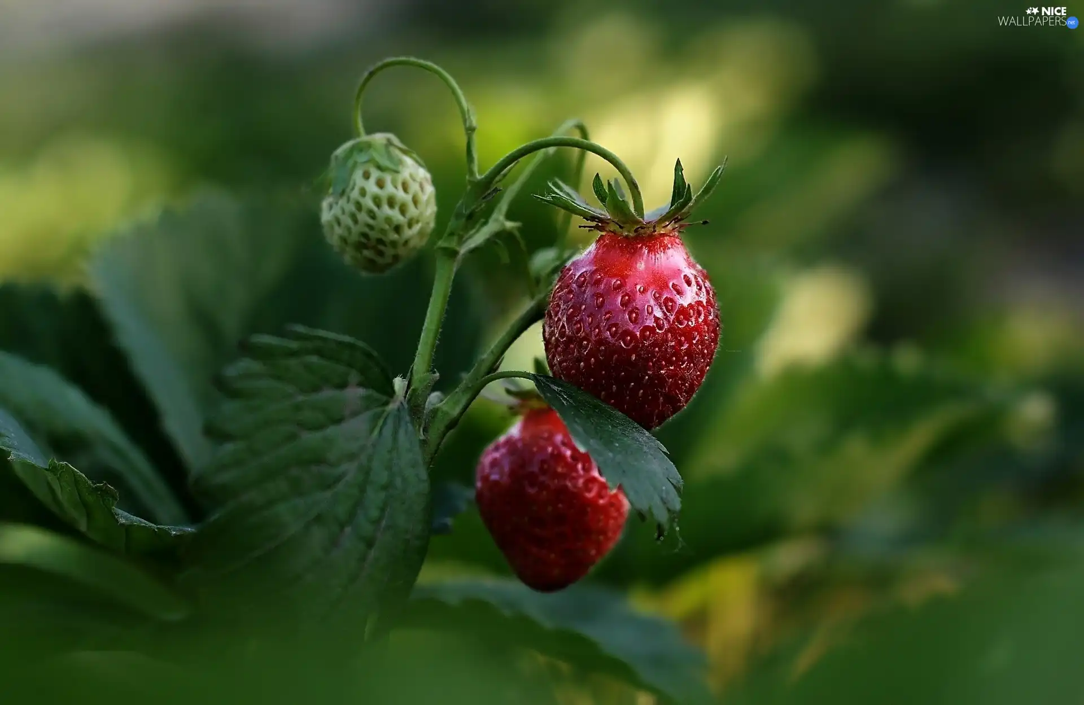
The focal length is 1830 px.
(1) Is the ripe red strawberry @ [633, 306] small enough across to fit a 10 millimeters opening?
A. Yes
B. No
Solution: B
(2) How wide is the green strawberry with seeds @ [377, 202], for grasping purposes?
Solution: 14 millimeters
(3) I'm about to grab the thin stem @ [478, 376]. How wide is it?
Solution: 2 millimeters
